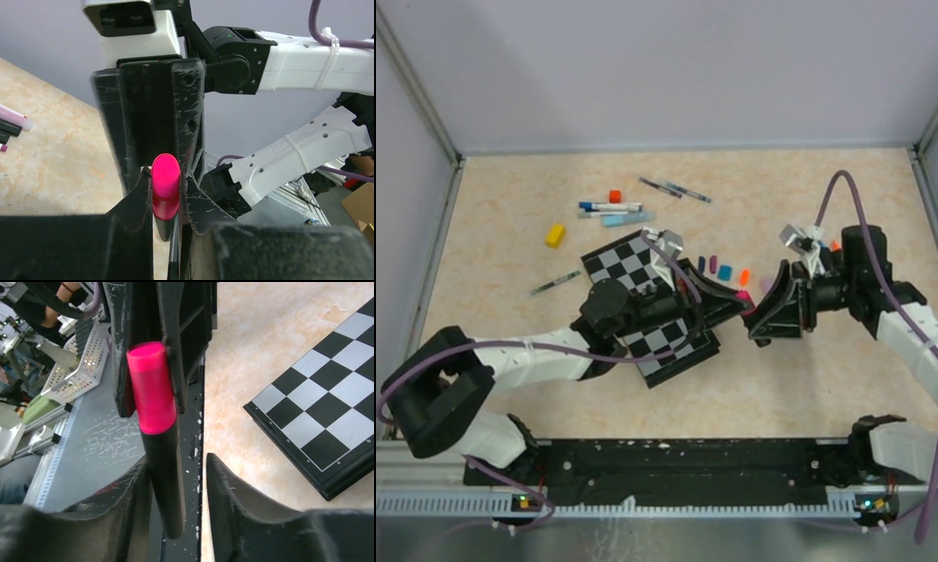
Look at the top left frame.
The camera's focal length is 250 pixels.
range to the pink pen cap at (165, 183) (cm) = 12.5
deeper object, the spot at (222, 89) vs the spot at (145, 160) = spot at (222, 89)
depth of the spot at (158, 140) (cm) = 19.1
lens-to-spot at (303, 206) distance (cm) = 85.9
